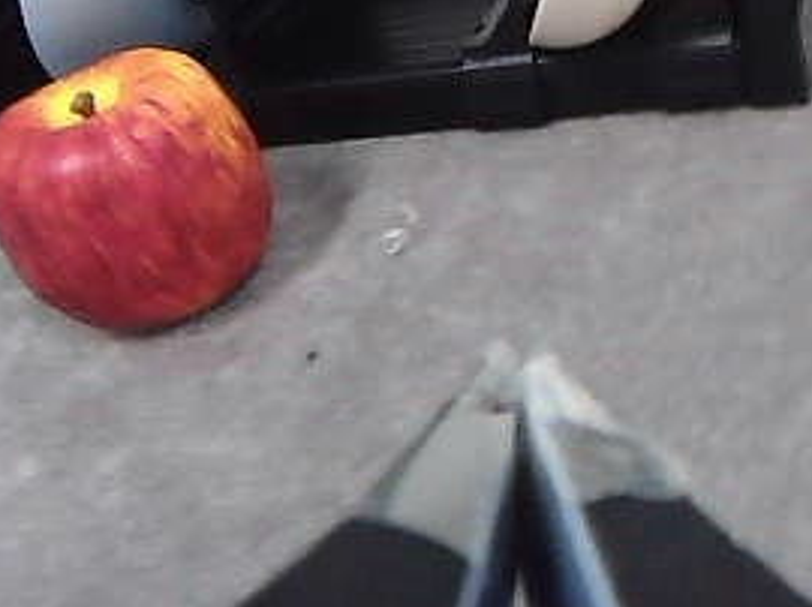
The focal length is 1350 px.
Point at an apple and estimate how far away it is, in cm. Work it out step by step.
Location: (121, 178)
Edge pixels: (8, 254), (250, 134)
Apparent span = sqrt((250 - 8)^2 + (254 - 134)^2) = 270 px
Actual span ≈ 6.8 cm
Depth = focal length * actual span / apparent span = 1350 * 6.8 / 270 = 34.0 cm
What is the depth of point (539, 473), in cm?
10.6
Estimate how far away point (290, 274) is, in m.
0.381
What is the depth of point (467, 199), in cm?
39.0
